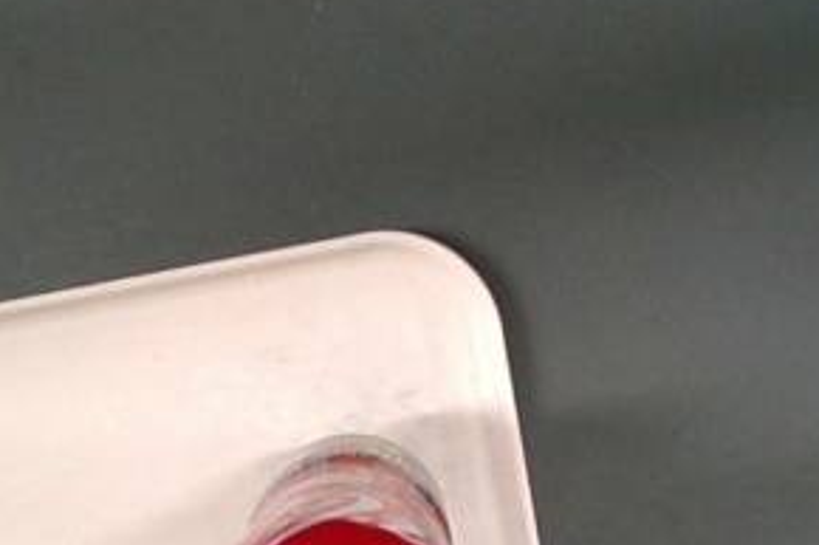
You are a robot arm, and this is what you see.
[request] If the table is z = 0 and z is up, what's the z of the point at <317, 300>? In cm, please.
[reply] About 0.0cm
